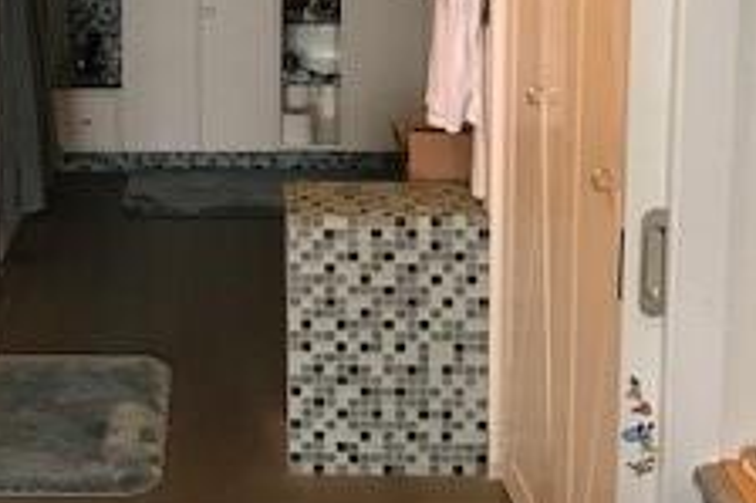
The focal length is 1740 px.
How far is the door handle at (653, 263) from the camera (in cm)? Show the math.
Endpoints: (655, 207), (653, 319)
Physical size ≈ 15.0 cm
Apparent size = √((655 - 653)² + (319 - 207)²) = 112 px
Depth = focal length × physical size / apparent size = 1740 × 15.0 / 112 = 233.0 cm
